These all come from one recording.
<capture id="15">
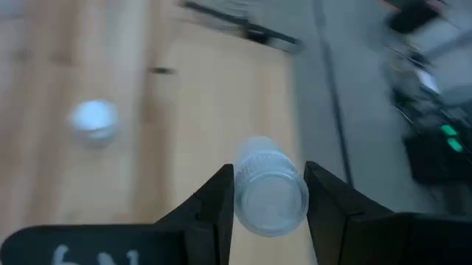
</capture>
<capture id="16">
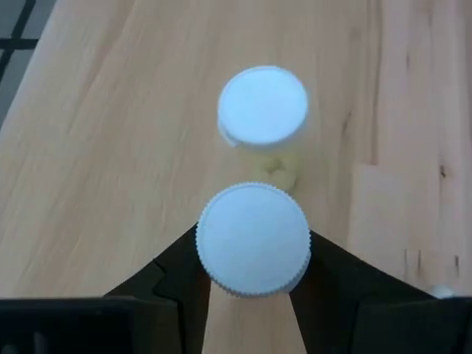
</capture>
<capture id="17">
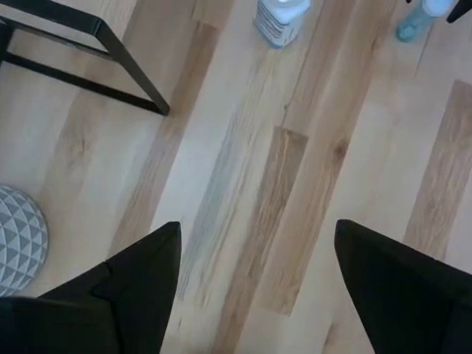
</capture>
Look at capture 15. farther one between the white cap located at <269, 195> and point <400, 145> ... Point <400, 145>
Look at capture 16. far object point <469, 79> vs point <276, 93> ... Point <469, 79>
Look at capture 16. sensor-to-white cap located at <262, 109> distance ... 0.09 m
